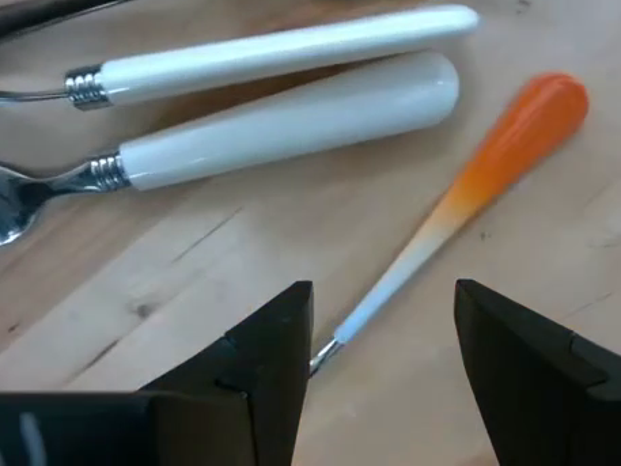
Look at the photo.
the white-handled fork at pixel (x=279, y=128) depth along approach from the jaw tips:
1.3 cm
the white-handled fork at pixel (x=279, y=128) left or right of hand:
Left
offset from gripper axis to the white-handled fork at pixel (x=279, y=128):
Left by 2.7 cm and up by 4.1 cm
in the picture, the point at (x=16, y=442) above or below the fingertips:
Below
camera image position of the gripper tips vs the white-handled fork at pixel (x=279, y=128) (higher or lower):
Lower
